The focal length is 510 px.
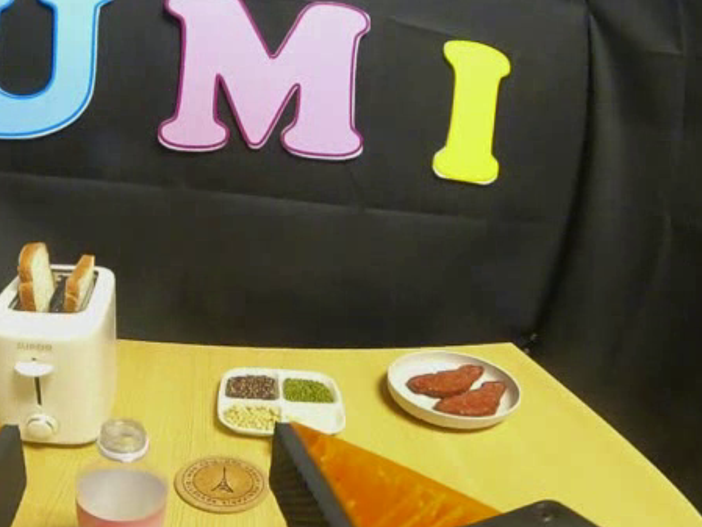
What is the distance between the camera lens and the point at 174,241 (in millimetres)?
812

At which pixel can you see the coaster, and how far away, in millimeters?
[222, 485], 449 millimeters

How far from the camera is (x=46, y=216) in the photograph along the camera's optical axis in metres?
0.713

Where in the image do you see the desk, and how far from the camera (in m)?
(552, 468), 0.570 m

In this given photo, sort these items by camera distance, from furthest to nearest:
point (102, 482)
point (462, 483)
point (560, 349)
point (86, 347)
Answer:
point (560, 349), point (462, 483), point (86, 347), point (102, 482)

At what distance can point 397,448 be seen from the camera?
588mm

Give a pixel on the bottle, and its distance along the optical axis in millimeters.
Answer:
(124,440), 260 millimeters

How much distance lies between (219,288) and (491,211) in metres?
0.600

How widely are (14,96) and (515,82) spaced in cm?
99.1

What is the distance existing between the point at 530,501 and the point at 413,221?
0.637 metres

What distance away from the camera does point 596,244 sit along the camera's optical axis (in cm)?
117.2

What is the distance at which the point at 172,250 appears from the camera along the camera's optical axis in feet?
2.675

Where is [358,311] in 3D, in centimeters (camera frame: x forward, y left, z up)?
(99.9, -1.8, -10.6)

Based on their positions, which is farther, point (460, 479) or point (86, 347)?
point (460, 479)

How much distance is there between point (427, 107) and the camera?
0.947 metres

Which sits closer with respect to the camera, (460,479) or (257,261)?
(460,479)

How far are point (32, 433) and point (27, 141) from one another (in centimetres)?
53.5

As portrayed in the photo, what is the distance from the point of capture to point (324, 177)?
89.0cm

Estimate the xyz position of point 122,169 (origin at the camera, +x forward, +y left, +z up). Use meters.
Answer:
(0.745, 0.358, 0.173)

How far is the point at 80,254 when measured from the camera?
752 millimetres
